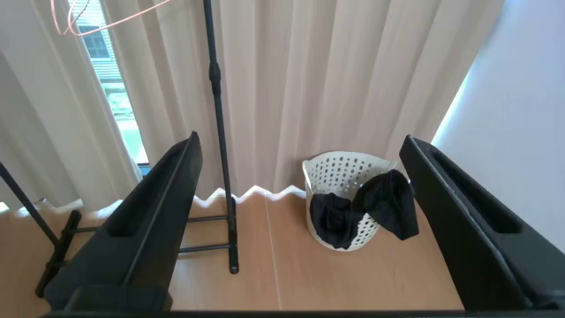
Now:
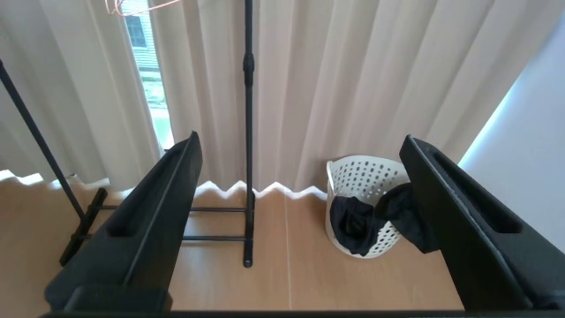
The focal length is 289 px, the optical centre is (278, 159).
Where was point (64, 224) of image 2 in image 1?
[36, 253]
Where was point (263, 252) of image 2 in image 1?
[248, 256]
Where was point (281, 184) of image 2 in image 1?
[260, 187]
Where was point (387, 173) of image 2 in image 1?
[361, 166]
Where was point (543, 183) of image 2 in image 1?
[502, 162]
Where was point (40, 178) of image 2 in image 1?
[5, 207]
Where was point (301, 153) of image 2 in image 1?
[276, 155]
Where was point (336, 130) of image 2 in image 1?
[309, 129]
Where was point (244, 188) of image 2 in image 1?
[223, 195]
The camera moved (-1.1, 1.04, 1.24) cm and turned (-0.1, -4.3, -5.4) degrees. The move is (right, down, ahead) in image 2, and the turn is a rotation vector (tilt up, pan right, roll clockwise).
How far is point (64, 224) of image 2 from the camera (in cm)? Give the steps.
Match in image 1: (36, 253)
Lens distortion: small
With the camera's turn undone = (36, 253) rotated by (0.1, 4.3, 5.4) degrees = (64, 226)
Disparity in y = 226 − 224 = 2 px, too small to triangulate
Depth by eye ≈ 134.3 cm
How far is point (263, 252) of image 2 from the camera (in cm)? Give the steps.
Match in image 1: (248, 256)
Lens distortion: small
With the camera's turn undone = (248, 256) rotated by (0.1, 4.3, 5.4) degrees = (261, 253)
Disparity in x = 261 − 263 = -2 px, too small to triangulate
Depth by eye ≈ 130.8 cm
